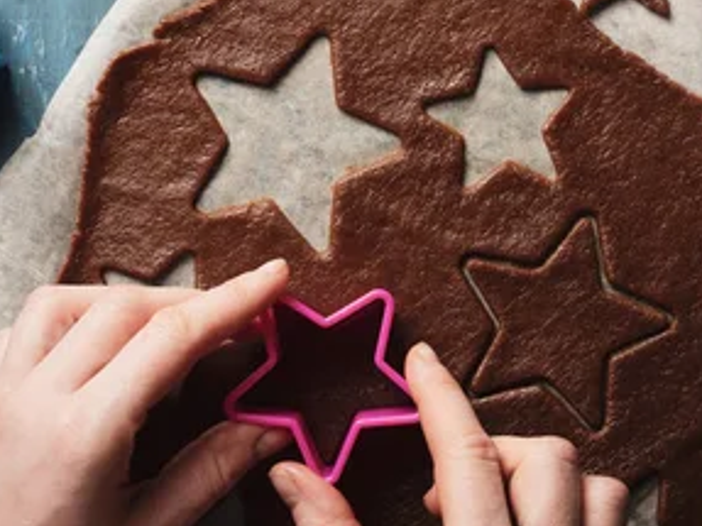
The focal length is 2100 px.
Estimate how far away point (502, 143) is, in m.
0.689
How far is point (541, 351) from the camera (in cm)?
68.0
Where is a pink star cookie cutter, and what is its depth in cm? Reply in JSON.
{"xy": [297, 417], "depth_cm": 65.8}
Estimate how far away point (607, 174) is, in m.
0.684
